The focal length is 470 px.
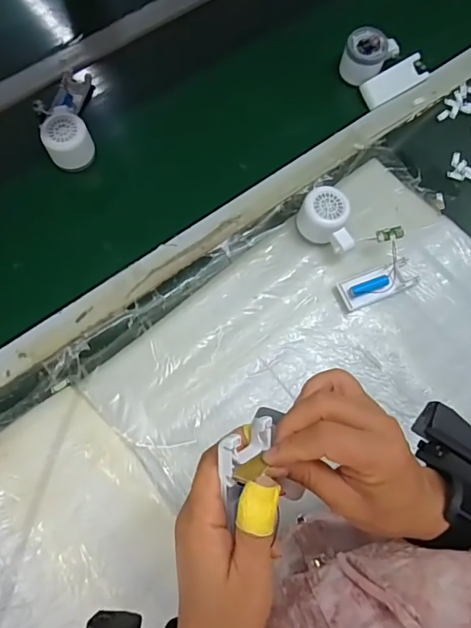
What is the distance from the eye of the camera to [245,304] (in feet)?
1.896

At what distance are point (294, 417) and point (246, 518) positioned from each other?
68 millimetres

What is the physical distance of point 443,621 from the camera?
0.245 m

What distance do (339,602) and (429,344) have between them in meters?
0.365

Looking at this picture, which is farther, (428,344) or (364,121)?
(364,121)

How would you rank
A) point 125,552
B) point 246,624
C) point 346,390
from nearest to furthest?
point 246,624 → point 346,390 → point 125,552

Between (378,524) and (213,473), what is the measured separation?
0.352 feet

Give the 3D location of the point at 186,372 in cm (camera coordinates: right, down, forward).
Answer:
(-5.8, 7.0, 55.6)

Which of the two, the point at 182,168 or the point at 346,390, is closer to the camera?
the point at 346,390

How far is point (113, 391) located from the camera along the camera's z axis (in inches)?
21.41

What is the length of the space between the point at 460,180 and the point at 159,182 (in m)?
0.419

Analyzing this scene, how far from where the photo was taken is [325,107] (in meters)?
0.674

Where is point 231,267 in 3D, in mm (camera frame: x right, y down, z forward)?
(-5, -59, 590)

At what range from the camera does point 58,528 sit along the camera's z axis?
49.3cm

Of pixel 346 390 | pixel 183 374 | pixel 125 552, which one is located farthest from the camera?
pixel 183 374

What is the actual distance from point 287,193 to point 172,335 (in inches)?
9.65

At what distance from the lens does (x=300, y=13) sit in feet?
2.415

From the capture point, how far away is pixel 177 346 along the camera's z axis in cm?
56.3

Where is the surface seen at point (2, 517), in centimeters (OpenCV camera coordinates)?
(-24.8, 21.6, 49.6)

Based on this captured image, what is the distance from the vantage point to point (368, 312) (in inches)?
22.65

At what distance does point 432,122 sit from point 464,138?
0.052m

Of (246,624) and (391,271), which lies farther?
(391,271)

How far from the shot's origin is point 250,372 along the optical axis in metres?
0.560
